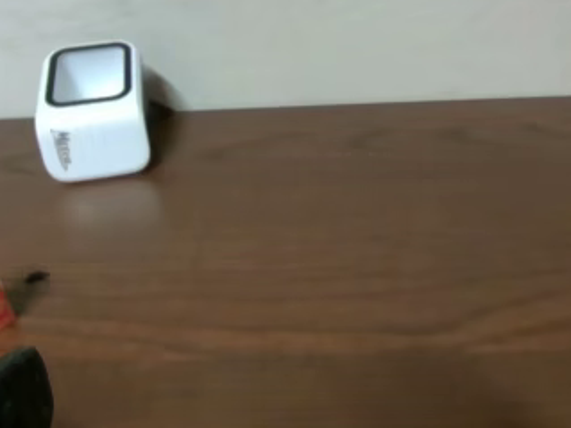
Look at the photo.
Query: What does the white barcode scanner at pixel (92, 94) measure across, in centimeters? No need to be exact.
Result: 9 centimeters.
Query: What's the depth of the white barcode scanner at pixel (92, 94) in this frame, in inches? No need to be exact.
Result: 20 inches.
